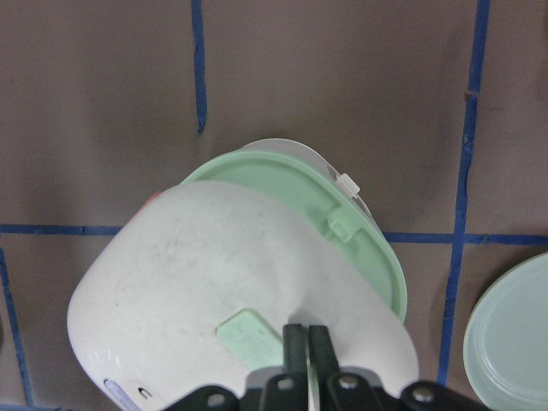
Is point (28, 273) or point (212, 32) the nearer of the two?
point (212, 32)

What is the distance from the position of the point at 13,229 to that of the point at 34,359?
0.541 feet

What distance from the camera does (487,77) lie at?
33.7 cm

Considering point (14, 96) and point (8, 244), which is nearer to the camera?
point (14, 96)

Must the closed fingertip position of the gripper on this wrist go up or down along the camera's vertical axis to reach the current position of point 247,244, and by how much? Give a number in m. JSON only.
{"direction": "up", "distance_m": 0.041}

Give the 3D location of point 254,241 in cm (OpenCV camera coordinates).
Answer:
(-1.1, 1.8, 17.8)

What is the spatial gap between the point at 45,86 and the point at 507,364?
53.1 cm

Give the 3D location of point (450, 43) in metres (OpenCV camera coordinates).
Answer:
(0.145, -0.135, 0.334)

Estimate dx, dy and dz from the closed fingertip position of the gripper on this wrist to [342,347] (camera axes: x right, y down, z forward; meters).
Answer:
(0.017, 0.002, 0.011)

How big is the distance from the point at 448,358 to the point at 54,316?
0.437 metres

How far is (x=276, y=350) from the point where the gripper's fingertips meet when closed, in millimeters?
18

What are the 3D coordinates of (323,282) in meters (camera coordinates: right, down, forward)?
(0.020, 0.036, 0.176)

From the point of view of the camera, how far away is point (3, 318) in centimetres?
46.2

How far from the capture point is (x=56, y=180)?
40.9cm

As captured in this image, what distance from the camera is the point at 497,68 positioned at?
0.335 meters

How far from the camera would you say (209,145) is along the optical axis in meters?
0.381

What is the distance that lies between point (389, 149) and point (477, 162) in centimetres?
7.9

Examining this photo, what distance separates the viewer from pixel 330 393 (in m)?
0.109

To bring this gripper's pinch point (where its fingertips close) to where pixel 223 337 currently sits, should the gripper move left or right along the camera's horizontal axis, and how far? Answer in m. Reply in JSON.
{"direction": "left", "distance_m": 0.036}

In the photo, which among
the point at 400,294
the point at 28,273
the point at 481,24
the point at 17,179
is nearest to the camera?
the point at 400,294

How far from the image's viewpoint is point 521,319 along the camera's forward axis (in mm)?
379

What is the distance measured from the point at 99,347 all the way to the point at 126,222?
238mm

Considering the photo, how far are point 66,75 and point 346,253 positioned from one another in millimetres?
324

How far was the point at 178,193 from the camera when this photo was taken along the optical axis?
0.192 metres

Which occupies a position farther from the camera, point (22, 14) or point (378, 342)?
point (22, 14)

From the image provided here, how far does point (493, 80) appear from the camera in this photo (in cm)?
33.7

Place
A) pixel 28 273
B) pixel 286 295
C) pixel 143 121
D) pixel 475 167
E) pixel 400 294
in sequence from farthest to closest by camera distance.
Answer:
pixel 28 273 → pixel 143 121 → pixel 475 167 → pixel 400 294 → pixel 286 295
